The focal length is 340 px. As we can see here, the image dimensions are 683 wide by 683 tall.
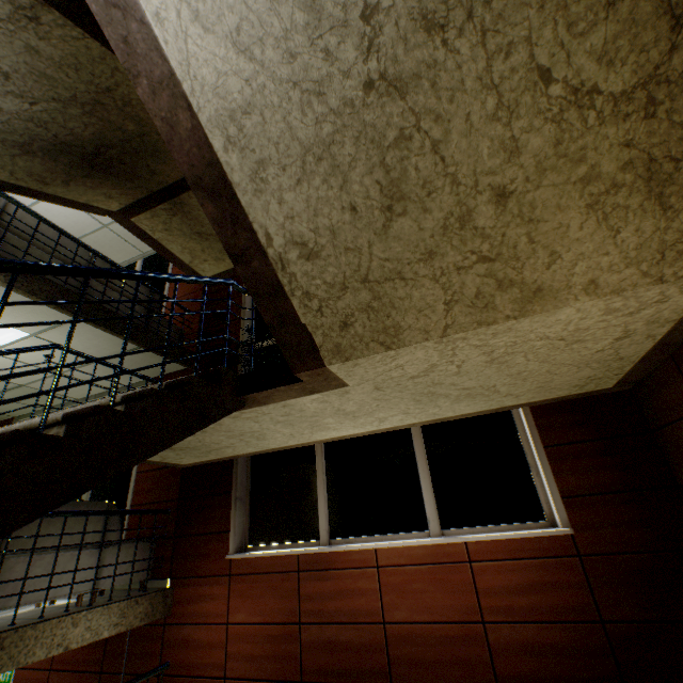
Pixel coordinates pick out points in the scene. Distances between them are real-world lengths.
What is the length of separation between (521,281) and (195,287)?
661cm

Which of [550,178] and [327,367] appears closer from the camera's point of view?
[550,178]

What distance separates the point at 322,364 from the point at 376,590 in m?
2.97

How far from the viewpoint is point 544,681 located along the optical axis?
9.84 ft

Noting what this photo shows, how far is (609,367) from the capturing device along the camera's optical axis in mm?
2932

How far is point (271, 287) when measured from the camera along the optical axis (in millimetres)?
2094

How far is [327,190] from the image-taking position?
176 cm

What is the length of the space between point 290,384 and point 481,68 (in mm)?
2119

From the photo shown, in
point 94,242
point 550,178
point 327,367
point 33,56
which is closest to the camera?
point 550,178

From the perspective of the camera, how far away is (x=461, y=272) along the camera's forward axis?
1898 millimetres

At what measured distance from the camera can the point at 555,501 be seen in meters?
3.45

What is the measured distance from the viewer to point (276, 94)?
1.57 meters

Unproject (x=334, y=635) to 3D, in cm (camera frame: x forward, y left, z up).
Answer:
(373, 8, -321)

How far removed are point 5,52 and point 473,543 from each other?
582 centimetres

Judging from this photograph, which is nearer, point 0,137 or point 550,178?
point 550,178

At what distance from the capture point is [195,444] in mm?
4066

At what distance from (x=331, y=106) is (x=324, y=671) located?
5.03 meters

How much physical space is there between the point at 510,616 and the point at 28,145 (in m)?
6.60

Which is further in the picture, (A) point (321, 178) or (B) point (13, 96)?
(B) point (13, 96)

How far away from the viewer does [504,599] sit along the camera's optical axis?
3.32 m

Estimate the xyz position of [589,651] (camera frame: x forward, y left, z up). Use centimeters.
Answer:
(297, -216, -270)

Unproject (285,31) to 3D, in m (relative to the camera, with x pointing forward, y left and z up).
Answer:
(1.44, 0.24, 1.31)

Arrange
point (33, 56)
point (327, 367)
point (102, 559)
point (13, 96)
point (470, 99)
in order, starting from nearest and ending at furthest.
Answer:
point (470, 99) < point (327, 367) < point (33, 56) < point (13, 96) < point (102, 559)
